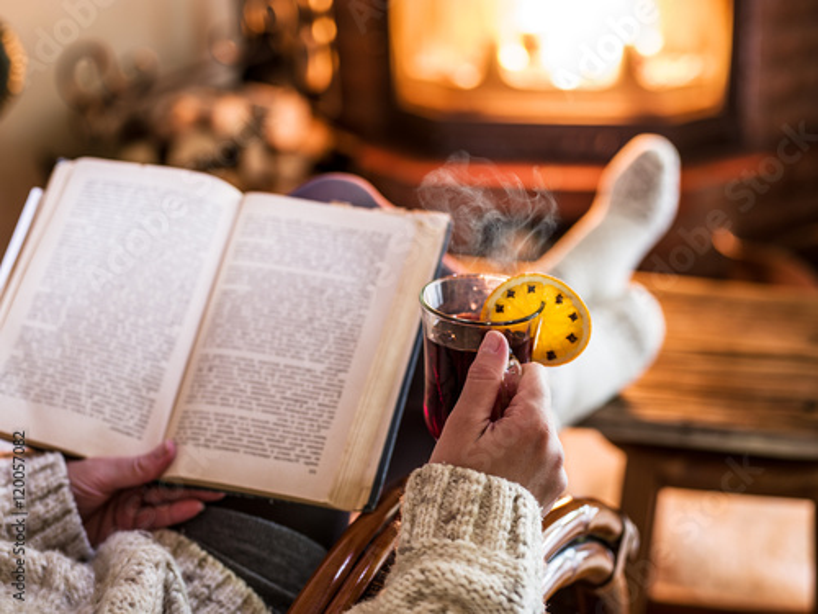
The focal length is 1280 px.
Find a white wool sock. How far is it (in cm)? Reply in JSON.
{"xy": [619, 221], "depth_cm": 131.6}
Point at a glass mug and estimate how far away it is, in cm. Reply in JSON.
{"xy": [465, 341], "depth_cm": 78.6}
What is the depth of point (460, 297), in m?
0.84
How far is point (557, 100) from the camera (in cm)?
196.1
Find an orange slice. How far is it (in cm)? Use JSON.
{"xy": [552, 320], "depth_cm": 81.2}
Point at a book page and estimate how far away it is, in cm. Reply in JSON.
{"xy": [288, 346], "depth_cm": 90.5}
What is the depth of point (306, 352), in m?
0.90
